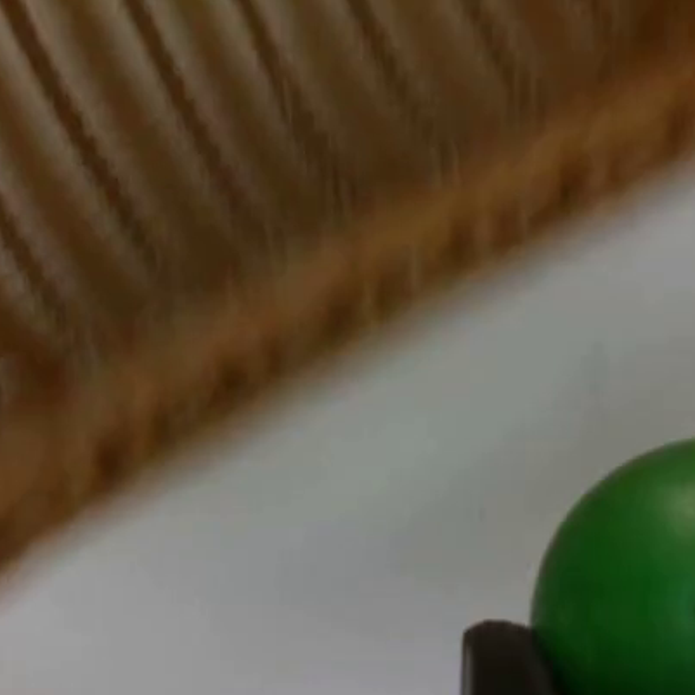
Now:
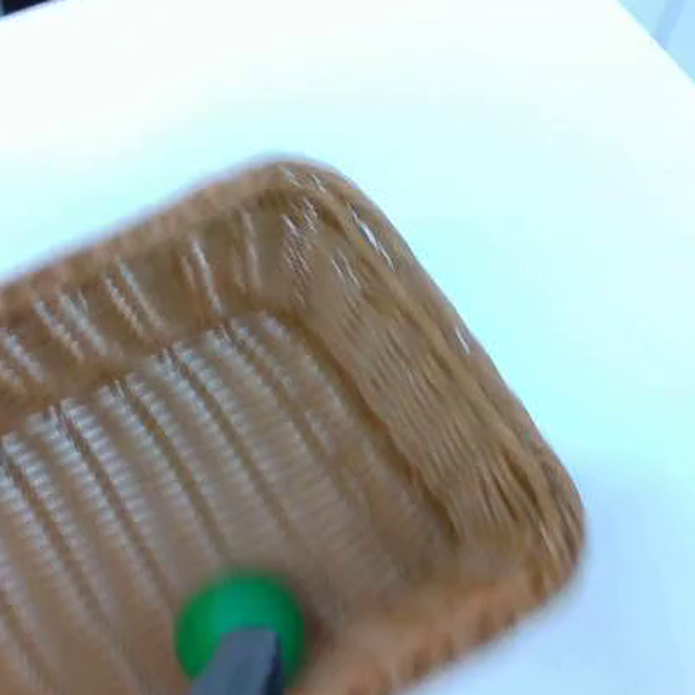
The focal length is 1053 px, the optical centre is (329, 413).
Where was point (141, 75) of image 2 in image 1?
out of view
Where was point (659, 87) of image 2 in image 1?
out of view
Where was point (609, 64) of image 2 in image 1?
out of view
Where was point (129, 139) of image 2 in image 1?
out of view
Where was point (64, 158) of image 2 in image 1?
out of view
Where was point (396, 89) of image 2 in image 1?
out of view
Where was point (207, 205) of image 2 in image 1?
out of view
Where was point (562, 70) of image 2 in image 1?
out of view
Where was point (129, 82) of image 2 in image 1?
out of view
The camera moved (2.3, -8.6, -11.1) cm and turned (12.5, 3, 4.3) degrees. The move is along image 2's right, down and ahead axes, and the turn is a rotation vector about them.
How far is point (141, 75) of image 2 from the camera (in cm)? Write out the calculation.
Match in image 1: out of view, so can't triangulate
Depth ~ 66.9 cm
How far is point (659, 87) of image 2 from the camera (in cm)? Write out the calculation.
Match in image 1: out of view, so can't triangulate
Depth ~ 67.6 cm
